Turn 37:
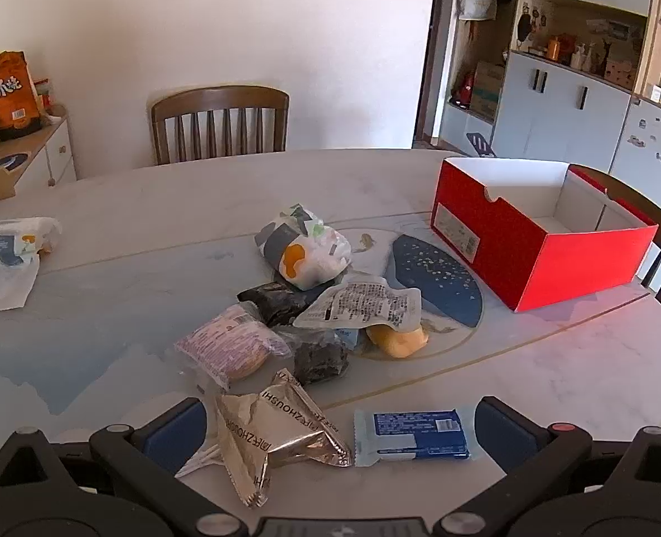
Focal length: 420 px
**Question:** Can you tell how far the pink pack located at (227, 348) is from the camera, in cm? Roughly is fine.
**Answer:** Approximately 32 cm

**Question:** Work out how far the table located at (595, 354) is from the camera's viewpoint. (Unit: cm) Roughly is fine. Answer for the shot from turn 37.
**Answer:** Approximately 39 cm

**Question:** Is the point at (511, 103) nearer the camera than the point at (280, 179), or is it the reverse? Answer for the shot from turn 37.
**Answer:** The point at (280, 179)

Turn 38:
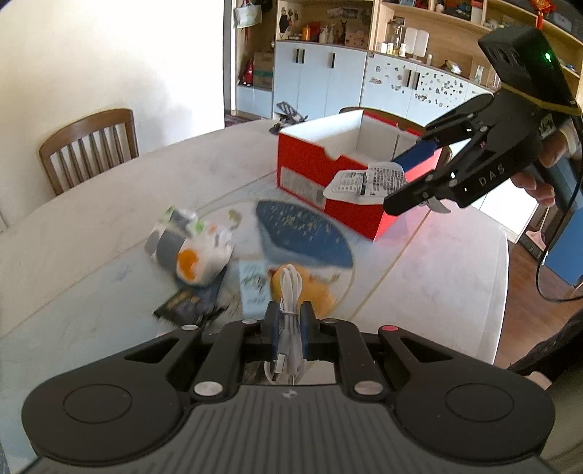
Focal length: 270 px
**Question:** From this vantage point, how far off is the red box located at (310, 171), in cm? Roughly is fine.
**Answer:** Approximately 41 cm

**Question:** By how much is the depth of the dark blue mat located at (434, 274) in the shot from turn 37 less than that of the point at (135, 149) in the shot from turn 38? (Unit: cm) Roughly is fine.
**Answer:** 55 cm

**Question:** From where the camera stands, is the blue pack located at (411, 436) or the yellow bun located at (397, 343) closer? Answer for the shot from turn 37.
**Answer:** The blue pack

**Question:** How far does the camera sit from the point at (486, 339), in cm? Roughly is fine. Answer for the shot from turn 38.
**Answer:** Approximately 26 cm

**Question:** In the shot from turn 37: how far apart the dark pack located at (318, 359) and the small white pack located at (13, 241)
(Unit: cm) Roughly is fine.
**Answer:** Approximately 41 cm

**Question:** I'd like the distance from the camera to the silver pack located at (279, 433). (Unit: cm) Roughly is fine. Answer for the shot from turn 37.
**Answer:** Approximately 26 cm

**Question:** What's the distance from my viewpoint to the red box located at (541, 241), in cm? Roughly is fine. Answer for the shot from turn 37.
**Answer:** Approximately 38 cm

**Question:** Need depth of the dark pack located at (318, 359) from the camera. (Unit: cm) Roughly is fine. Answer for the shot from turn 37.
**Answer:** Approximately 34 cm

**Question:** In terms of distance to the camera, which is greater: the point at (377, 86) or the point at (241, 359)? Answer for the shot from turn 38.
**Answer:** The point at (377, 86)

